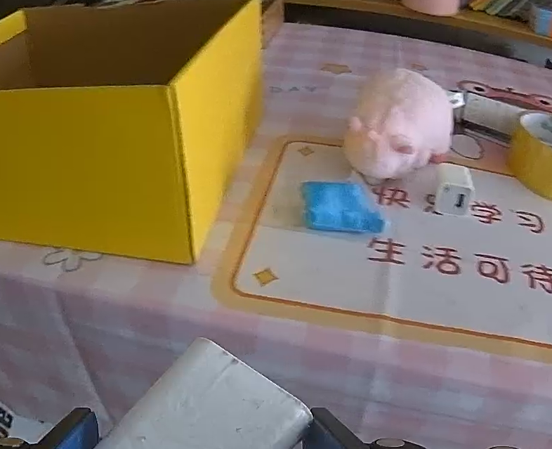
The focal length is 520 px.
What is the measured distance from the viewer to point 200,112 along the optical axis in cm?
29.1

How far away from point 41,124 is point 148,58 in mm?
208

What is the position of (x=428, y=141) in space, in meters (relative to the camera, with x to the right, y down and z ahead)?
(0.114, -0.063, 0.376)

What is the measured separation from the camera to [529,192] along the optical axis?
399 millimetres

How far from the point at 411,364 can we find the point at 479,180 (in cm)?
20.5

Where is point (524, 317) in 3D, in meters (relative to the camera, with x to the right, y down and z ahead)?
(0.152, 0.051, 0.290)

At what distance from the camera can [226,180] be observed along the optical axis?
374 millimetres

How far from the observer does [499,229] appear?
0.357m

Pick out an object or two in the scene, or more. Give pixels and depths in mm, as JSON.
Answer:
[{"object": "small white charger", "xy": [456, 192], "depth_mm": 356}, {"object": "pink plush pig", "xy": [400, 126], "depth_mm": 358}, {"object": "printed mat", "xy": [534, 277], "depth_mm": 319}, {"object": "blue packet", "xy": [340, 206], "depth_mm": 339}]

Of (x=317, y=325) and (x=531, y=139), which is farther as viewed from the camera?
(x=531, y=139)

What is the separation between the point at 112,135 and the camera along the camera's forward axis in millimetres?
265

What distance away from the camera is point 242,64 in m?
0.377

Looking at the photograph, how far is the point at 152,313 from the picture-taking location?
0.291 metres

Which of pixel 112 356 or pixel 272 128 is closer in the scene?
pixel 112 356

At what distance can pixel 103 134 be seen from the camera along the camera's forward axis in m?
0.265

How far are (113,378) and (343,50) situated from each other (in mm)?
488

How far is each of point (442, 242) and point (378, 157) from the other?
0.239ft

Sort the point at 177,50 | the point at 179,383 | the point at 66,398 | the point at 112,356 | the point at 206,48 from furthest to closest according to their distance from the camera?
the point at 177,50 → the point at 66,398 → the point at 112,356 → the point at 206,48 → the point at 179,383
